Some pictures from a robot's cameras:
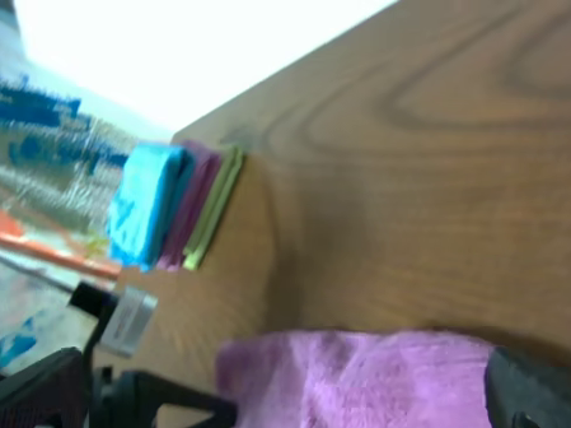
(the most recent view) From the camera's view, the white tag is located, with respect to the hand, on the left.
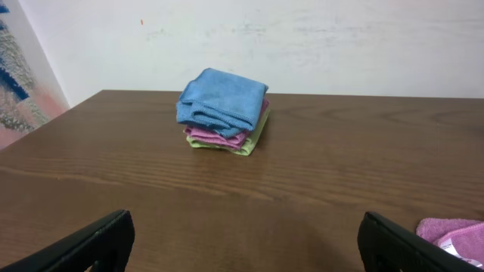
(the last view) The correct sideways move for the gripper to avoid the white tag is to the left.
